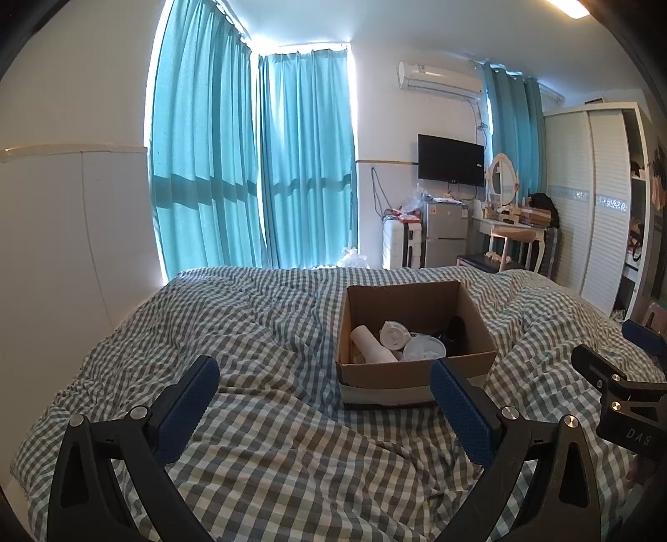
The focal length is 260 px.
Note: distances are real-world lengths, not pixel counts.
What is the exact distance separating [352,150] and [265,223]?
1113mm

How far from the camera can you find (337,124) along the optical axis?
6.902 feet

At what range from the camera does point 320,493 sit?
178 mm

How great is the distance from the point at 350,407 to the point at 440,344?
0.508 ft

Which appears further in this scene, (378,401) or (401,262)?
(401,262)

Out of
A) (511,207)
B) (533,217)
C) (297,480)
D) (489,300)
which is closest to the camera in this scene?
(297,480)

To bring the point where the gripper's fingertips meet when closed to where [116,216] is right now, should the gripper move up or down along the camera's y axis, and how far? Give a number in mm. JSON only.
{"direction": "up", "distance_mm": 255}

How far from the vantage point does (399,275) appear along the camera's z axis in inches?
28.87

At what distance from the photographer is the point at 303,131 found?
2.127 m

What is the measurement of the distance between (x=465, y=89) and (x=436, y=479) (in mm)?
2846

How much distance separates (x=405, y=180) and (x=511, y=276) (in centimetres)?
177.8

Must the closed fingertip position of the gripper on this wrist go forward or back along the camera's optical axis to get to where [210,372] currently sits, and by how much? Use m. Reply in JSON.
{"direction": "back", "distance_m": 0.033}

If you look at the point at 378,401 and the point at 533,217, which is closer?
the point at 378,401

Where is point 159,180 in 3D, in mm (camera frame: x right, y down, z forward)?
(-726, -465, 891)

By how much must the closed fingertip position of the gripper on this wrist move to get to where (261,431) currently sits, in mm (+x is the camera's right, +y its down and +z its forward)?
(-64, 114, 97)

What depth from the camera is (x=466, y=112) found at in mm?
1829

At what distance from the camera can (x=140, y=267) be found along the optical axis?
728 mm

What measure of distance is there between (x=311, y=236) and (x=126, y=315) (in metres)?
2.031

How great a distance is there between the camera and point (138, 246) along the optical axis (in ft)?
2.346

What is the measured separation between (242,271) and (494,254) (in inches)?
69.34

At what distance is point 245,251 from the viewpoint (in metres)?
1.897

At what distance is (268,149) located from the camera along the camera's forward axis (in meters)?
2.159

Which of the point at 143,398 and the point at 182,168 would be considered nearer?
the point at 143,398

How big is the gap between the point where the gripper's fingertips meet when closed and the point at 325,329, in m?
0.378

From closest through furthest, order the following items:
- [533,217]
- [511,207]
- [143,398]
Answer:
[143,398]
[533,217]
[511,207]

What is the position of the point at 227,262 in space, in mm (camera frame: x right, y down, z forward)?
(-637, -154, 1605)

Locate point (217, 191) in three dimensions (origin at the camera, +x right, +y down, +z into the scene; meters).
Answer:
(-0.668, -0.595, 1.438)
